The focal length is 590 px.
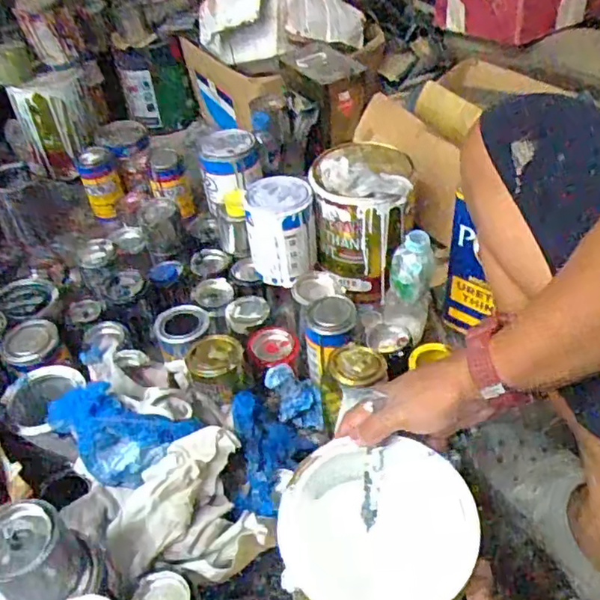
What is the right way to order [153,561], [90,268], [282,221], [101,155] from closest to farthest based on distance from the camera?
[153,561] → [282,221] → [90,268] → [101,155]

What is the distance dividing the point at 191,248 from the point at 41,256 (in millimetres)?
298

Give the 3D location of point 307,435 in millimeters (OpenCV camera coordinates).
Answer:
(11, 183, 806)

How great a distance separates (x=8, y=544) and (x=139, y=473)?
177mm

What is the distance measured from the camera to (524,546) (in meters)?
0.672

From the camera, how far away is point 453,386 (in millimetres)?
473

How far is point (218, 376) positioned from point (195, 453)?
9.6cm

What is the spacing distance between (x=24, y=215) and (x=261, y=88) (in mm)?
500

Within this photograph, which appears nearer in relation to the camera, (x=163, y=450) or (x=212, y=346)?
(x=163, y=450)

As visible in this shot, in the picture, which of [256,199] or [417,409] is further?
[256,199]

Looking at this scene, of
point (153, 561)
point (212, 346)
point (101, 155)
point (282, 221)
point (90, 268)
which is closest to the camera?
point (153, 561)

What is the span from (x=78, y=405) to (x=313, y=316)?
0.308 meters

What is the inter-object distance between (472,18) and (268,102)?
429 mm

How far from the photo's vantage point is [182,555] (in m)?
0.642

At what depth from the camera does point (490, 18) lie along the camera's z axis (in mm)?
1130

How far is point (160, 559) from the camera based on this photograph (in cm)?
63.6

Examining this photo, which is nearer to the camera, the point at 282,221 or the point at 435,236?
the point at 282,221

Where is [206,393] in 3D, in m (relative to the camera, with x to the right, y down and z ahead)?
(-0.118, 0.117, 0.747)

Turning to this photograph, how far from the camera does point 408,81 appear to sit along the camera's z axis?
1.254 m

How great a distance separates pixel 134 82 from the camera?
134.0 cm

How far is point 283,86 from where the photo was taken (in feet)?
3.580

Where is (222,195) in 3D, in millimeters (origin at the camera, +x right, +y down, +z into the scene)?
(-131, -177, 1007)

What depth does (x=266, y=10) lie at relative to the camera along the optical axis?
1.120 m
